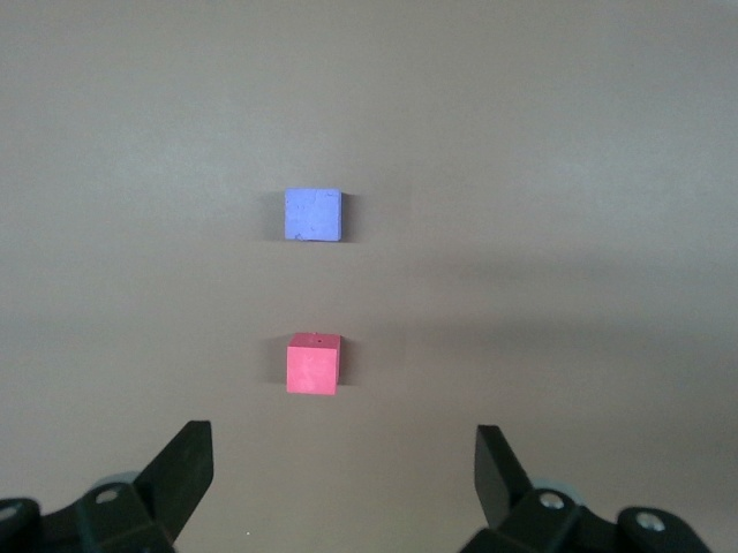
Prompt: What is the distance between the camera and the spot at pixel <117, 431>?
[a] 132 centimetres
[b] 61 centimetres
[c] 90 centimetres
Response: b

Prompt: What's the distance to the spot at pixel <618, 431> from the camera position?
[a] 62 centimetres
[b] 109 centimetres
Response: a

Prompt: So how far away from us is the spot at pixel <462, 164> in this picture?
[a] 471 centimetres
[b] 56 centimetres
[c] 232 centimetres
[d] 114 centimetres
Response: b

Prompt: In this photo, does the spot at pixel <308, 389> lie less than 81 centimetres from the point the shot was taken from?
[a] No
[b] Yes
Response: b

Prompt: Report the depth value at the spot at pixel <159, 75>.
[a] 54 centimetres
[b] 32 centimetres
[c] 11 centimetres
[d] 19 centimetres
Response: a

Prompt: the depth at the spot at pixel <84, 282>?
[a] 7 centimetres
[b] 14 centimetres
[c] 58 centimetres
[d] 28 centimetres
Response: c

